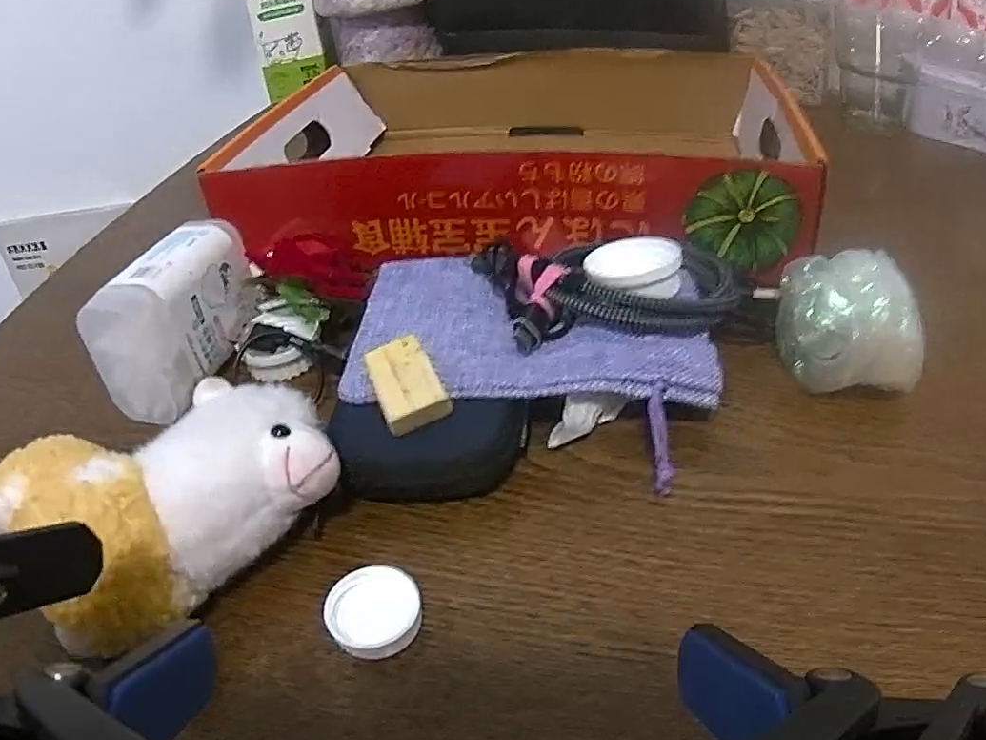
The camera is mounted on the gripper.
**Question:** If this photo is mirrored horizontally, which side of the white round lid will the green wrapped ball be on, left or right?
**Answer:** left

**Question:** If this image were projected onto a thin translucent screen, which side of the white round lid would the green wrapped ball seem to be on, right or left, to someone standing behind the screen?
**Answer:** left

